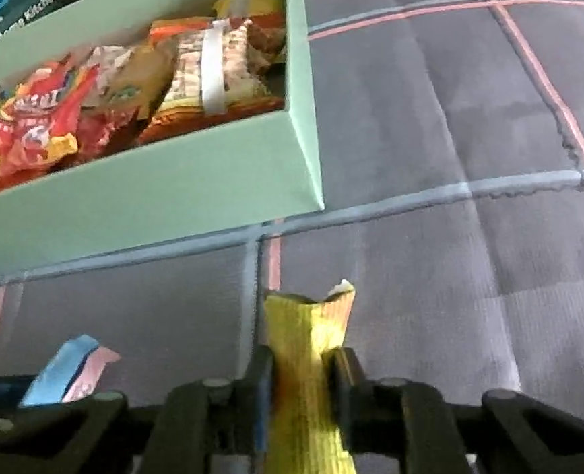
**Compute the depth of the spot at pixel 559,351 in camera coordinates.**
Roughly 6.1 inches.

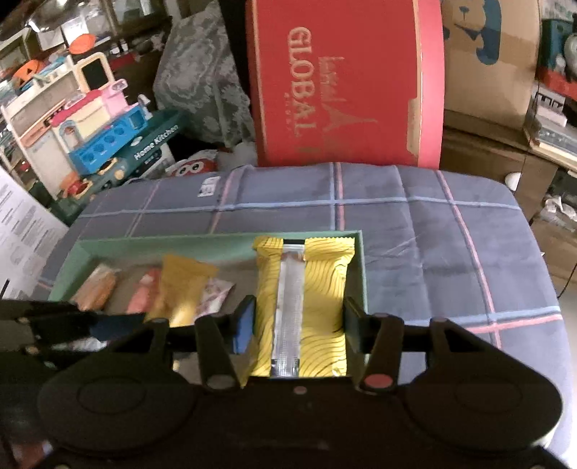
**Compute the depth of the spot at pixel 242,66 in camera coordinates.**
Roughly 24.4 inches.

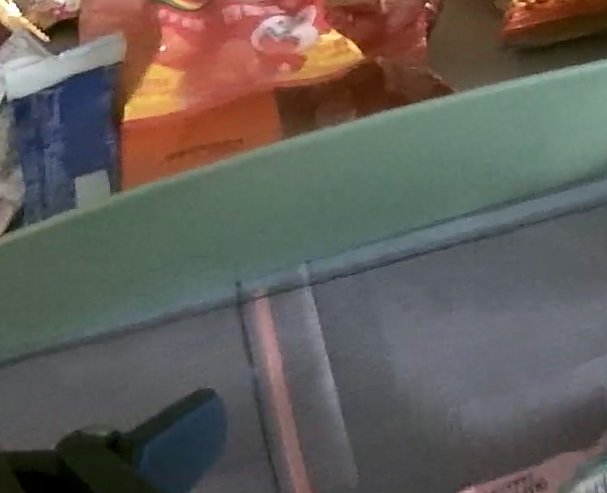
**Compute the depth of the spot at pixel 331,417 in camera coordinates.**
Roughly 6.8 inches.

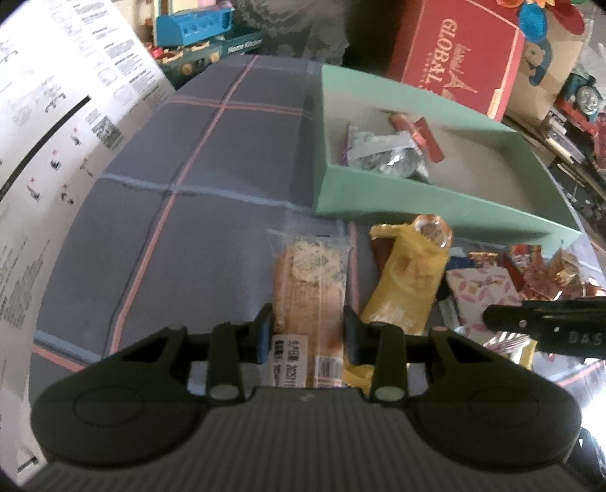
**Compute the depth of the spot at pixel 521,132 in camera coordinates.**
Roughly 25.3 inches.

